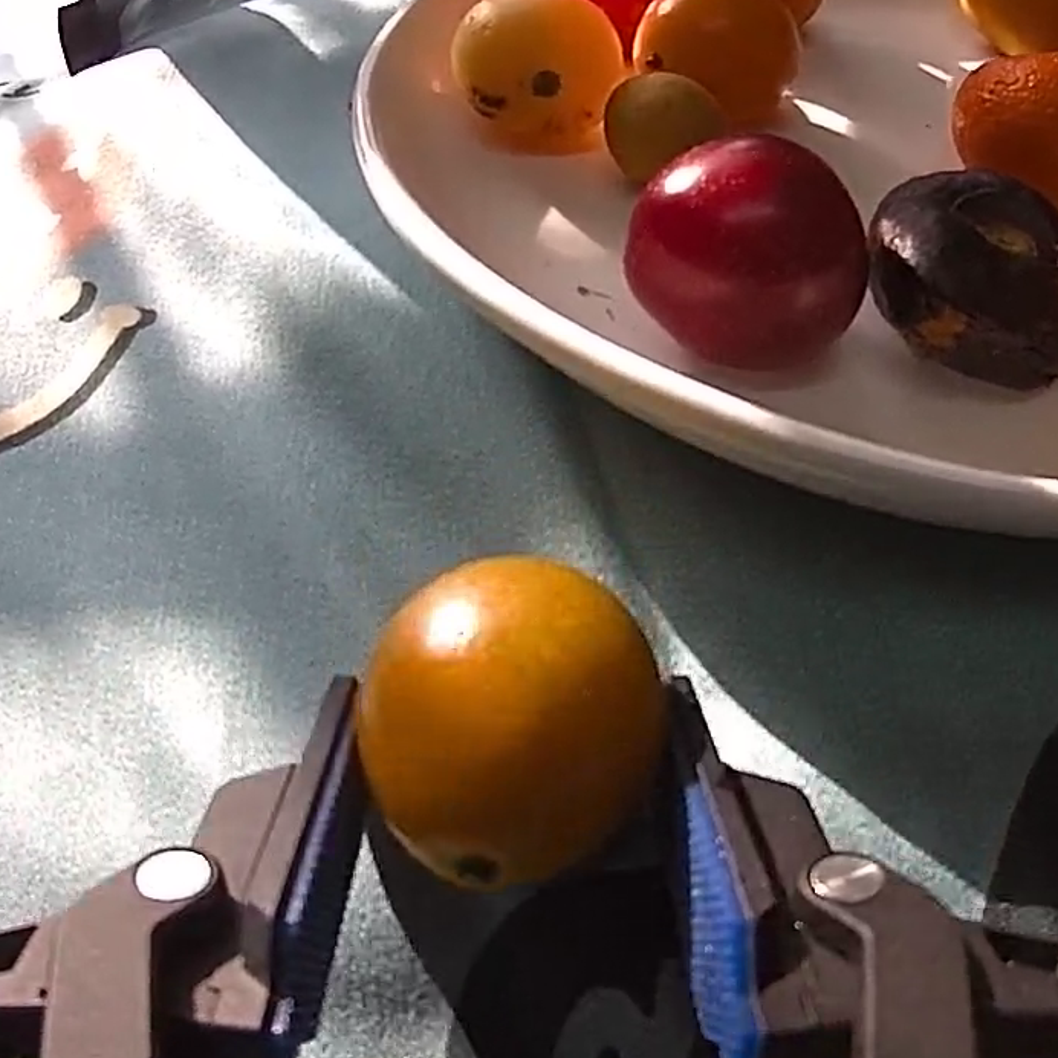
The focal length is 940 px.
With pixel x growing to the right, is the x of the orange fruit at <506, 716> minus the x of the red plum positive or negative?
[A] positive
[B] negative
B
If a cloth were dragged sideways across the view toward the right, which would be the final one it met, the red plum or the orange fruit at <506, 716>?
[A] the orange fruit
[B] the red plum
B
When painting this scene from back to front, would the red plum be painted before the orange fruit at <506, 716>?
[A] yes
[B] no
A
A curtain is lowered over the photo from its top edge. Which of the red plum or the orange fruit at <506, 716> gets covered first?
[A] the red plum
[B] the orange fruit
A
